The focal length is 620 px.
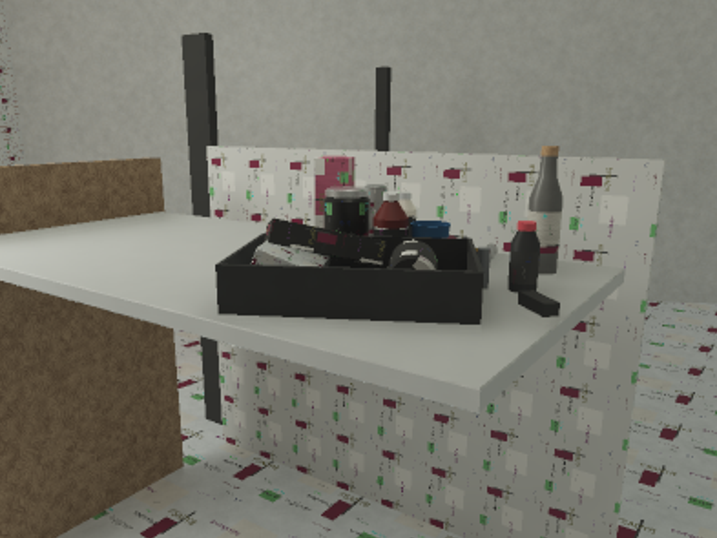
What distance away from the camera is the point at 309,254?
3.256 feet

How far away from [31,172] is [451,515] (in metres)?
1.500

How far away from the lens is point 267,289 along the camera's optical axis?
89.8 cm

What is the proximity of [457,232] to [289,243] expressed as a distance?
2.528 ft

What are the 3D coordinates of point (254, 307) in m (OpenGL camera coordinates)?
(-0.151, -0.056, -0.906)

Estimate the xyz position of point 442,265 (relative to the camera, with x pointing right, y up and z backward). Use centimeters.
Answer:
(15.0, 0.6, -111.9)

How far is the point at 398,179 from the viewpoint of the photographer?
1.717 meters

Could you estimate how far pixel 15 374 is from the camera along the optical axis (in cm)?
162.7

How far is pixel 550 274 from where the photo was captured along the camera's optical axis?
45.96 inches

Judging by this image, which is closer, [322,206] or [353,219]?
[353,219]

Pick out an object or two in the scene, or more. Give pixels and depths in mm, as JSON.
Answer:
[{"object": "bottle", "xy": [548, 210], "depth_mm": 1139}, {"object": "box", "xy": [327, 243], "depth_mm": 987}]

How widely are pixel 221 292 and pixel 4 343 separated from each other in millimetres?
1007

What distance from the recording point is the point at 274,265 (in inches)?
36.12

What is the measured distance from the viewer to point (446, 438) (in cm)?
178.7

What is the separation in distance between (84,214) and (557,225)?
127.6 centimetres

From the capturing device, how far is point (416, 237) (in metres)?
1.113

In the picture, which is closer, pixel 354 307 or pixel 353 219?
pixel 354 307
